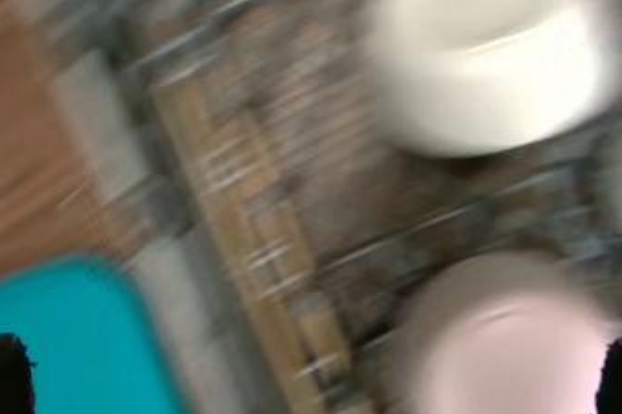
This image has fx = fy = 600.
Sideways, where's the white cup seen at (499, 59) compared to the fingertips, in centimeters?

right 7.6 cm

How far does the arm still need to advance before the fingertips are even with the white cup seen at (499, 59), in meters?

0.169 m

